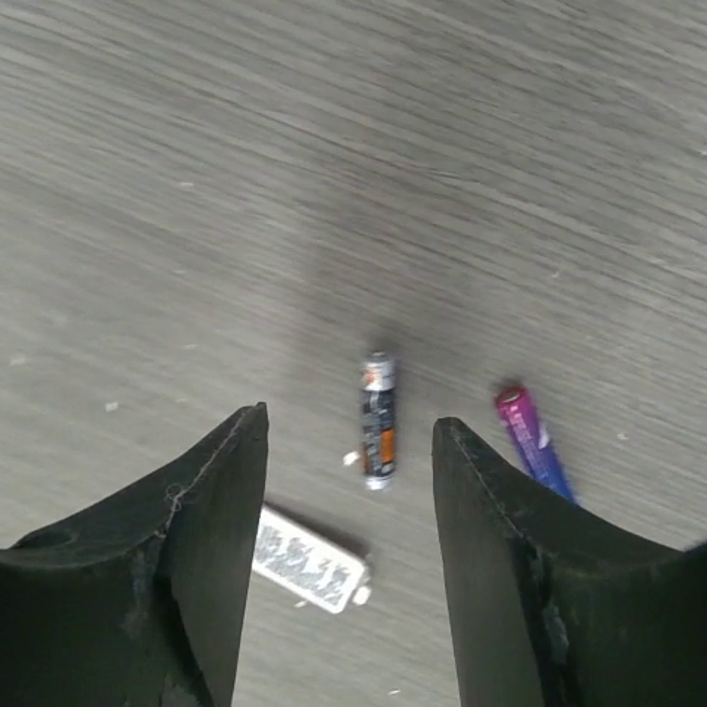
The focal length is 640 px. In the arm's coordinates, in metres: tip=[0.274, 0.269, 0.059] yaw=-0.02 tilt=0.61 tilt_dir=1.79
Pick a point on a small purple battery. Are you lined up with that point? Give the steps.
Small purple battery: pixel (514, 405)
Spot straight below the gripper: (371, 377)
Gap right in the picture ≈ 0.041 m
Gap up in the picture ≈ -0.007 m
Picture right, in the arm's axes = (cos(yaw), sin(yaw)) = (cos(-0.02), sin(-0.02)) = (1.000, -0.020)
Picture up, in the arm's axes = (-sin(yaw), cos(yaw)) = (0.020, 1.000)
Move = gap right × picture right + gap up × picture up = 0.041 × (1.000, -0.020) + (-0.007) × (0.020, 1.000) = (0.041, -0.008) m
Goal = tip + move = (0.274, 0.269) + (0.041, -0.008) = (0.315, 0.261) m
Distance to move = √(0.041² + (-0.008)²) = 0.042 m
Lined up (within 0.02 m)? 0.042 ≥ 0.02, so no
